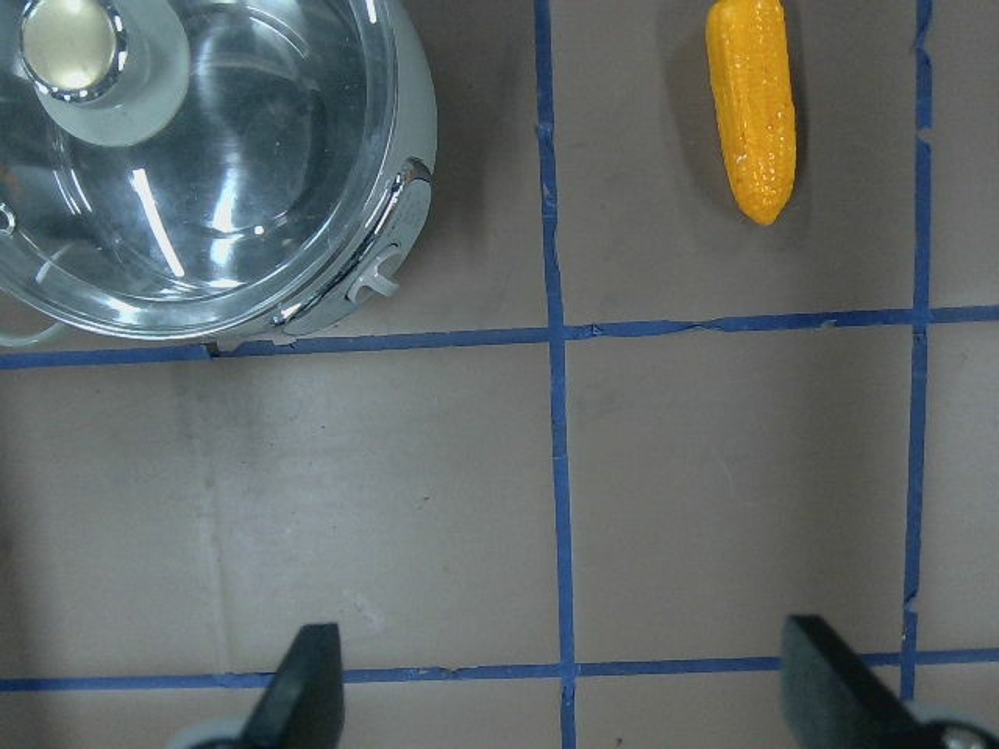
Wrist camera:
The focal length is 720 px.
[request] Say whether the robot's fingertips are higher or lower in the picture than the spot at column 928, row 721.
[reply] Higher
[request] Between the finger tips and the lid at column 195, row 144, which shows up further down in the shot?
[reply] The finger tips
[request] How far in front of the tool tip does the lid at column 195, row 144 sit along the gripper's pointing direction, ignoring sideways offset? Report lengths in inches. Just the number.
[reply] 9.9
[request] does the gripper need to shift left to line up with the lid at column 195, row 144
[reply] Yes
